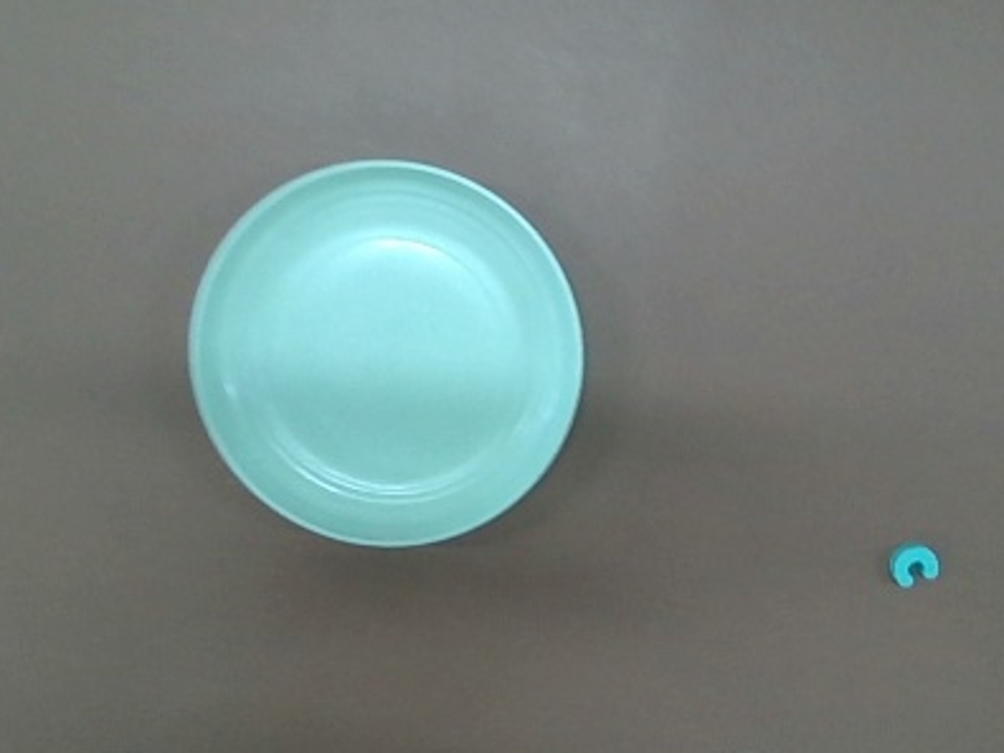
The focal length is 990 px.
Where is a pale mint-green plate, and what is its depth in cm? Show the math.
Pixel: (386, 328)
Edge pixels: (191, 353), (581, 353)
Span in pixels = 581 - 191 = 390 px
True span ~ 19.8 cm
Distance from the camera = focal length * true span / span in pixels = 990 * 19.8 / 390 = 50.3 cm
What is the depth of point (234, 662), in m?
0.554
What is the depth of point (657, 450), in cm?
53.5
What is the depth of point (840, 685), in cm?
56.1
